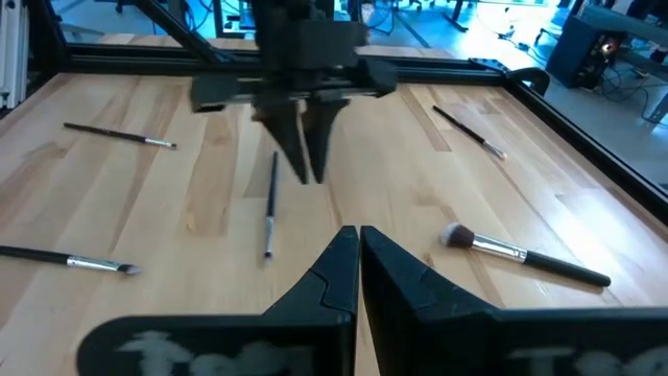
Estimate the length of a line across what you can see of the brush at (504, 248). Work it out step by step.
True span: about 14.2 cm
Endpoints: (442, 232), (607, 275)
Apparent span = sqrt((607 - 442)^2 + (275 - 232)^2) = 171 px
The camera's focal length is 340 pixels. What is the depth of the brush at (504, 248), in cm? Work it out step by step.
Distance from the camera = focal length * true span / apparent span = 340 * 14.2 / 171 = 28.2 cm
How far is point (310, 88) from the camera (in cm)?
28.2
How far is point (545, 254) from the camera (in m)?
0.311
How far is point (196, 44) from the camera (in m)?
0.502
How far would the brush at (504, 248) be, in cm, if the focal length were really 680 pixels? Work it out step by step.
Distance from the camera = focal length * true span / apparent span = 680 * 14.2 / 171 = 56.5 cm
